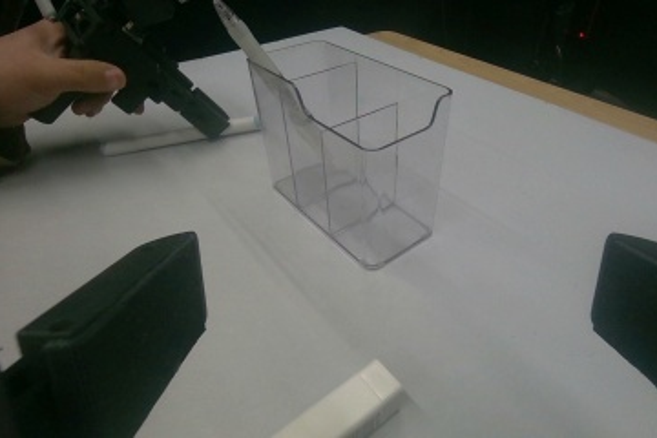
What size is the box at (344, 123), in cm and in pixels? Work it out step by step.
Actual size ≈ 12.2 cm
Endpoints: (329, 236), (354, 54)
Size in the image = √((354 − 329)² + (236 − 54)²) = 184 px
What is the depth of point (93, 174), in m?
0.341
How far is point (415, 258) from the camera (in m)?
0.257
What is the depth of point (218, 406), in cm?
18.5
